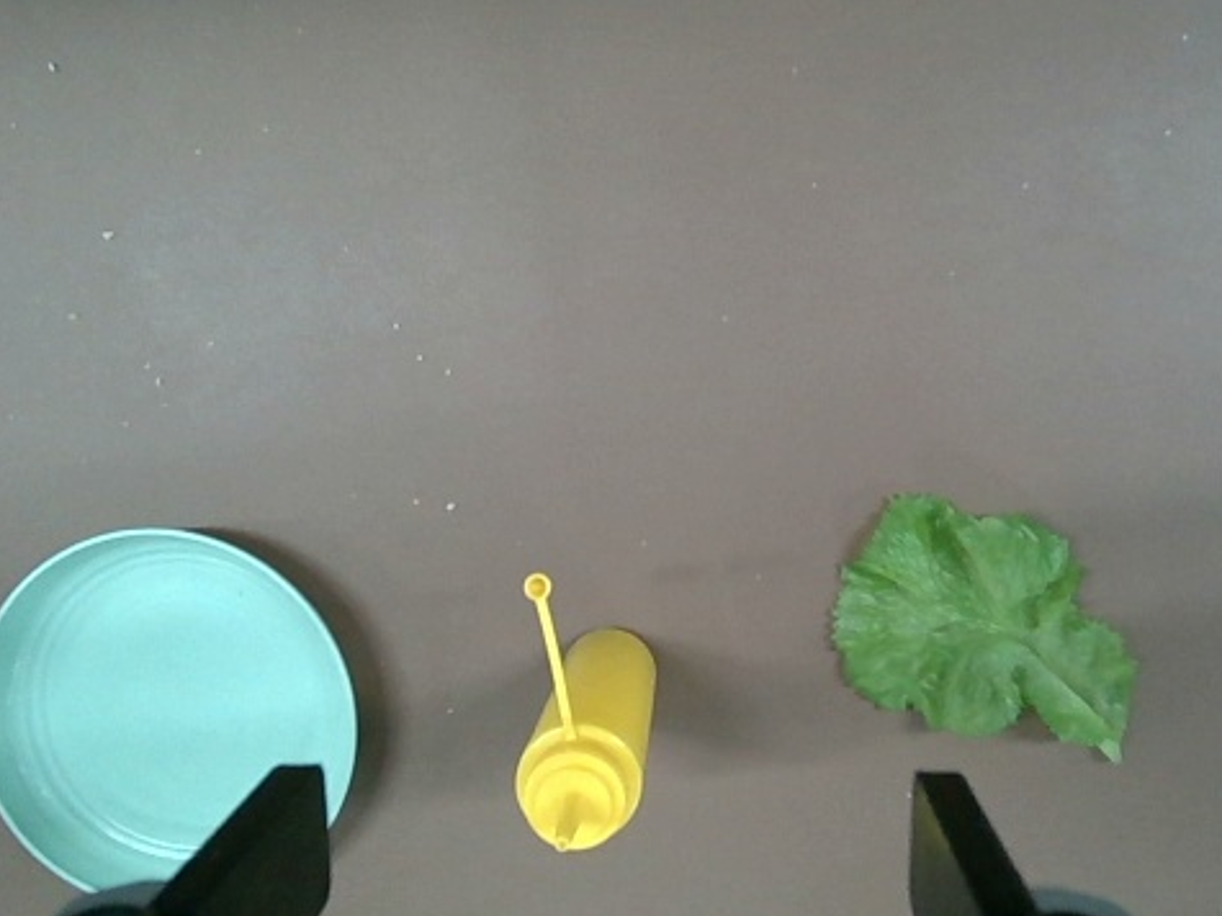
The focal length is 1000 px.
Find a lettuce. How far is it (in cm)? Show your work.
Location: (960, 626)
Edge pixels: (840, 592), (1127, 653)
Span in the image = √((1127 − 840)² + (653 − 592)²) = 293 px
Physical span ≈ 14.5 cm
Depth = focal length × physical span / span in the image = 1000 × 14.5 / 293 = 49.5 cm
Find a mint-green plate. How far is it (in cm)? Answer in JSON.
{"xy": [155, 670], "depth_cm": 51.7}
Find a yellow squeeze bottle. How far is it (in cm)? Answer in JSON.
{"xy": [582, 760], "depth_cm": 36.2}
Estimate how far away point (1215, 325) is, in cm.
48.7
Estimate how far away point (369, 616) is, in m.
0.516
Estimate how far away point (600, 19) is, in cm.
48.7
